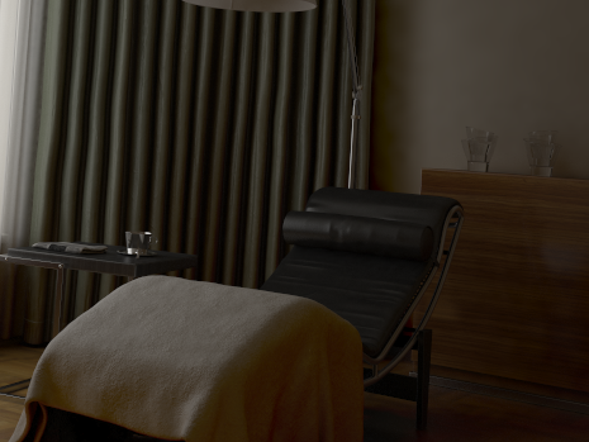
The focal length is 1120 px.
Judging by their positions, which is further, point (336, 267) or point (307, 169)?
point (307, 169)

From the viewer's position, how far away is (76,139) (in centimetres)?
484

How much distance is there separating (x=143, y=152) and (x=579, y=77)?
1930 millimetres

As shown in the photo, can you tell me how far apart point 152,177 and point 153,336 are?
193 centimetres

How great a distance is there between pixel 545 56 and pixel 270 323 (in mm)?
2461

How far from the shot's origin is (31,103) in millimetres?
4833

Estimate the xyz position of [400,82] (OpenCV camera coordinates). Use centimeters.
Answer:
(51, -66, 539)

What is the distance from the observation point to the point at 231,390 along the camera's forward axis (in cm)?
294

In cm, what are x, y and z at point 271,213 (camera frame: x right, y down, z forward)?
(-11, -4, 518)

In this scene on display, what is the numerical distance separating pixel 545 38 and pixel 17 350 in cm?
269

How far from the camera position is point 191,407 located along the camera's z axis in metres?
2.90

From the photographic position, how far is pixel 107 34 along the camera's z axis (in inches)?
190

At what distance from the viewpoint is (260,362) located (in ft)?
10.0

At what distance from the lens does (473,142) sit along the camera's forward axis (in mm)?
4860

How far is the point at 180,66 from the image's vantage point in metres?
4.98

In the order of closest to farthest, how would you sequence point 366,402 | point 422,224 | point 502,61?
point 422,224, point 366,402, point 502,61

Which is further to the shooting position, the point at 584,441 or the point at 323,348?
the point at 584,441

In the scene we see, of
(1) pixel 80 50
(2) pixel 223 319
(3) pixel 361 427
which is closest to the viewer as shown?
(2) pixel 223 319

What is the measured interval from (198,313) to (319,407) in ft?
1.45

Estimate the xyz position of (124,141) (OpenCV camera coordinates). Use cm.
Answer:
(-76, -35, 496)

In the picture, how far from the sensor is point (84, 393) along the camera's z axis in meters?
3.08

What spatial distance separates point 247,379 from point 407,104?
265 centimetres

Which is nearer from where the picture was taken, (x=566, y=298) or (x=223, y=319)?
(x=223, y=319)
